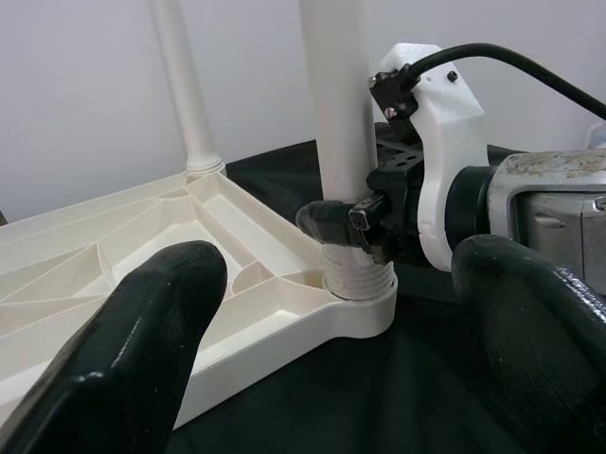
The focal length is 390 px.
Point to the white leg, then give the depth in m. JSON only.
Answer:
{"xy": [337, 113], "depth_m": 0.211}

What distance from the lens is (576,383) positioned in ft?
0.200

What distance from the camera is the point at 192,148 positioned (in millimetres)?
497

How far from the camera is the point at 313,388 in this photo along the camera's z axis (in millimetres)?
252

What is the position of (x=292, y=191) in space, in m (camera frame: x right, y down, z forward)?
(-0.020, -0.048, 0.542)

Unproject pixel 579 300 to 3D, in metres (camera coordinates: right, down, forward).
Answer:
(0.046, 0.013, 0.064)

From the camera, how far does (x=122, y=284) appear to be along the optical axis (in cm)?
7.3

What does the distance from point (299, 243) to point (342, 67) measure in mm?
169

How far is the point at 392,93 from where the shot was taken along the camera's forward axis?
18.4cm

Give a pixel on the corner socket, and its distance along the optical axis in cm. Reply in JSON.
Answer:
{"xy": [361, 308], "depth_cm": 27.0}

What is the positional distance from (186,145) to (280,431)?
0.383m

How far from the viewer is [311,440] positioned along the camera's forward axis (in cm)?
22.1

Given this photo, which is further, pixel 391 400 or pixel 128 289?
pixel 391 400

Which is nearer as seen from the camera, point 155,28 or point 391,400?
point 391,400

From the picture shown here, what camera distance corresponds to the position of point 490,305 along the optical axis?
83 mm

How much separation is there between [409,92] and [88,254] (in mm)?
336

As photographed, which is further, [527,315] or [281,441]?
[281,441]

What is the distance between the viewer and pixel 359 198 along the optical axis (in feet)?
0.749

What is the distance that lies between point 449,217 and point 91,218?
42.3 cm
